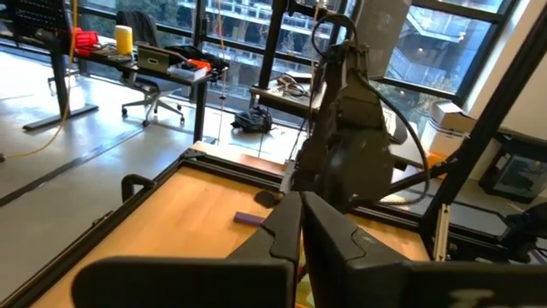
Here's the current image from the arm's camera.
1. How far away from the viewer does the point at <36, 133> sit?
Approx. 8.3 feet.
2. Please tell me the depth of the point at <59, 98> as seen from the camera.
Approx. 8.7 feet.
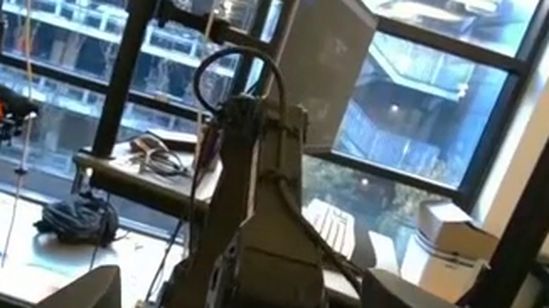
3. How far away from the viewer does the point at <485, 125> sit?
Approx. 11.8 feet.
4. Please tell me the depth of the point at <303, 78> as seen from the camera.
Approx. 3.8 feet.
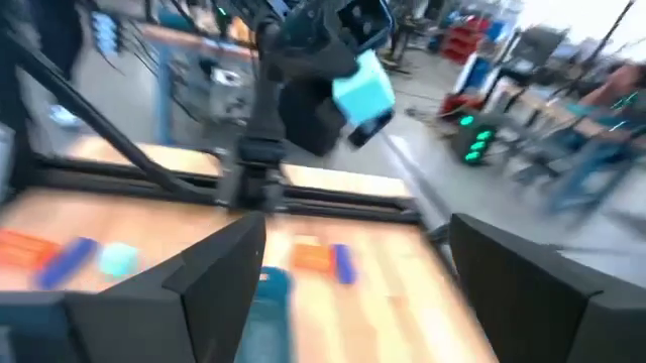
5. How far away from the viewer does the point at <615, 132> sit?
Approx. 9.2 feet.
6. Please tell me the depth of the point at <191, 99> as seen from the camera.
Approx. 8.3 feet.
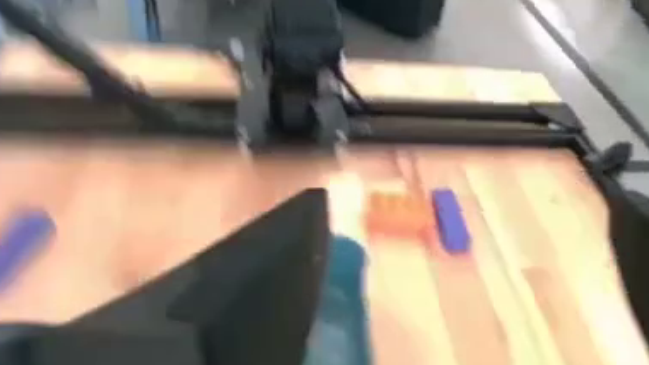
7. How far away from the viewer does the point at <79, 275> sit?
Approx. 1.6 feet.
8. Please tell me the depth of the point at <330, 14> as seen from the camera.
Approx. 1.9 feet.
